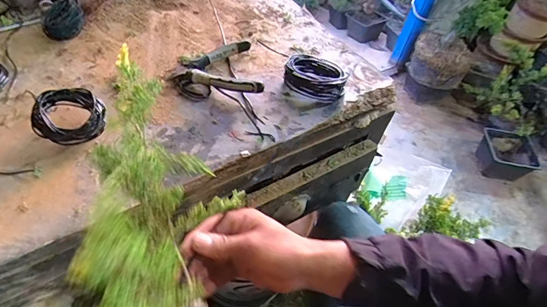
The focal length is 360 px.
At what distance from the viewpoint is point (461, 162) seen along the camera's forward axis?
140.8 cm

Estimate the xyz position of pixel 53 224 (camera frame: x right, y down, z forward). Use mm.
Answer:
(-231, 75, 376)

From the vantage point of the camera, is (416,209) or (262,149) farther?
(416,209)

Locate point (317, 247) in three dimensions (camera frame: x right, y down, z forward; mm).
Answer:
(45, 97, 372)

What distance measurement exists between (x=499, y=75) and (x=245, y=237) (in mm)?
1748

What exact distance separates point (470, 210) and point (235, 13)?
3.454ft

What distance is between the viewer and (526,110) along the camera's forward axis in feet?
4.735

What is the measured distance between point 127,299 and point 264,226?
193 millimetres

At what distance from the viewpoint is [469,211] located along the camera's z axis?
1.255 m

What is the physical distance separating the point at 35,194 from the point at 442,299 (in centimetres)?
44.6

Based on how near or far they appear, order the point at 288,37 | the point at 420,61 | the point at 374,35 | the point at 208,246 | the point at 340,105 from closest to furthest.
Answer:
the point at 208,246
the point at 340,105
the point at 288,37
the point at 420,61
the point at 374,35

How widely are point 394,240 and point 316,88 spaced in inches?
9.88

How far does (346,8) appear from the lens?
1.967 m

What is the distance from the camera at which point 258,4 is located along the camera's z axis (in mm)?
701

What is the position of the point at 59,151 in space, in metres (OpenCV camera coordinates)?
(-0.262, -0.002, 0.438)

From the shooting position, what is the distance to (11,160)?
42.3 centimetres

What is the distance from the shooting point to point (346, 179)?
0.624 meters

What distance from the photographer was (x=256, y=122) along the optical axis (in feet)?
1.620

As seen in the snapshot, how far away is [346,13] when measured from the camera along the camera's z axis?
6.619 feet

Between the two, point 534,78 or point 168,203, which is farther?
point 534,78

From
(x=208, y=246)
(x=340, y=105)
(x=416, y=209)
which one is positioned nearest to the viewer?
(x=208, y=246)

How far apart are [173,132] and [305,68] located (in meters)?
0.229

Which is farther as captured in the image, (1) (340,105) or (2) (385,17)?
(2) (385,17)
